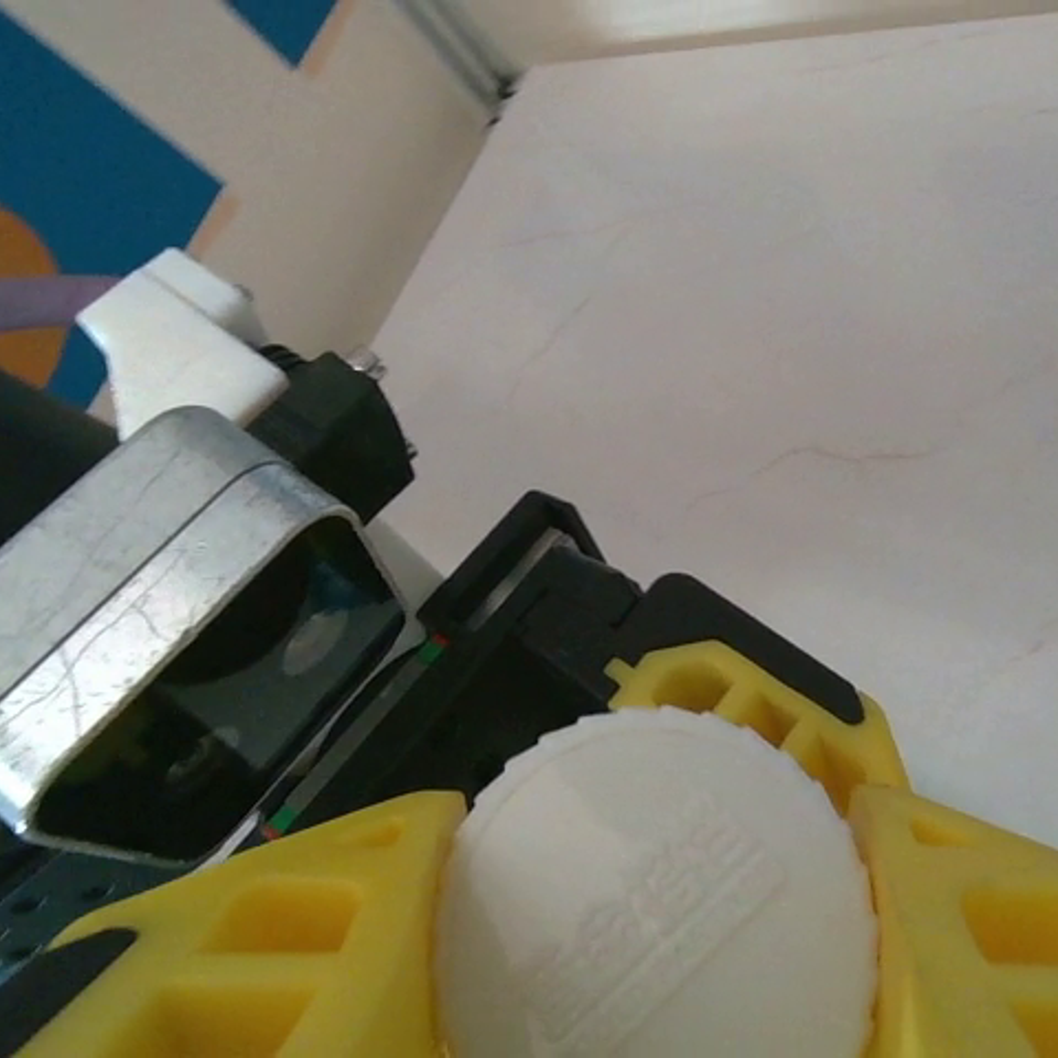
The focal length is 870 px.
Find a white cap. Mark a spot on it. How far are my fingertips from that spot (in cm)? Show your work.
Where the fingertips would meet: at (656, 838), depth ~ 9.4 cm
White cap: at (655, 887), depth ~ 7.7 cm
Forward = object depth - fingertip depth = 7.7 - 9.4 = -1.7 cm
Right of the fingertips ~ 0.0 cm
Down from the fingertips ~ -0.2 cm
Distance = sqrt(forward**2 + right**2 + down**2) = sqrt((-1.7)**2 + 0.0**2 + (-0.2)**2) = 1.7 cm
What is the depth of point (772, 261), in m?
0.518
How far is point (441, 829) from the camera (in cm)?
8.3
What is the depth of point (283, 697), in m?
0.105
